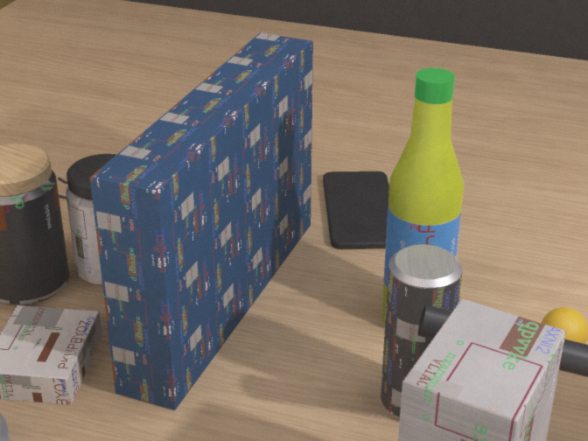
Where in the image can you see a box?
(41, 355)

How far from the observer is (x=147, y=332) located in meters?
0.759

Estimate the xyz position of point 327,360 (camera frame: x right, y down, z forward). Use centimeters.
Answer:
(2.8, 11.7, 84.3)

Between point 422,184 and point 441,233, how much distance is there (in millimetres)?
47

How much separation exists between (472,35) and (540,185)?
1.309 feet

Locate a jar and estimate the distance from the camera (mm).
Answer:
(17, 223), 857 mm

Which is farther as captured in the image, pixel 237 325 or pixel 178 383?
pixel 237 325

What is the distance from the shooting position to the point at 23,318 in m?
0.847

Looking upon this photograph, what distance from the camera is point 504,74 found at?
4.410ft

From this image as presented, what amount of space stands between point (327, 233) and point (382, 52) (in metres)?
0.477

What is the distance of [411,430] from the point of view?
1.946ft

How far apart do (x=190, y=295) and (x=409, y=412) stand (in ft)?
0.794

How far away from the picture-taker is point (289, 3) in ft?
4.885

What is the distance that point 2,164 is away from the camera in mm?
863

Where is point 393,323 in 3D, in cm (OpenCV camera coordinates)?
(7.3, 7.5, 74.1)

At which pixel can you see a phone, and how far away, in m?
[357,208], 1.035 m

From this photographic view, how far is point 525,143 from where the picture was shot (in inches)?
46.35

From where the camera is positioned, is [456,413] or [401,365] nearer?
[456,413]

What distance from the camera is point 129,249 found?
0.724 meters

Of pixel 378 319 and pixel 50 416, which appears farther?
pixel 378 319
